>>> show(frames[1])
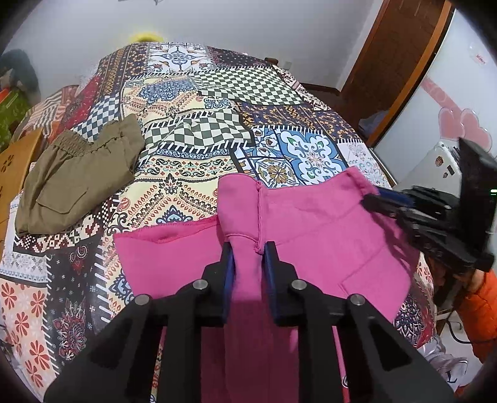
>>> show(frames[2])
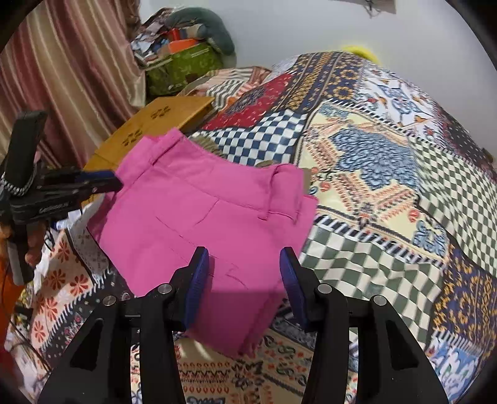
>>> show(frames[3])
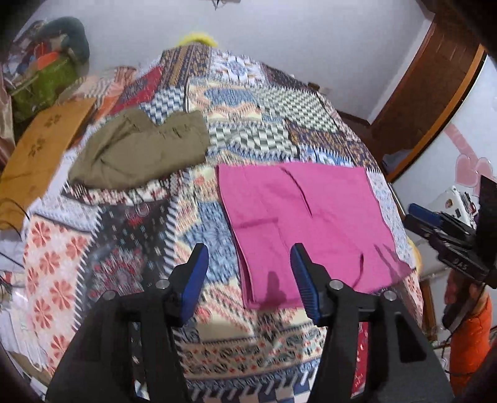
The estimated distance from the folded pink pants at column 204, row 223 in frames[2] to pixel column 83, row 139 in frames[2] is 145.9 cm.
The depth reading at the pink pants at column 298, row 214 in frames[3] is 22.9 cm.
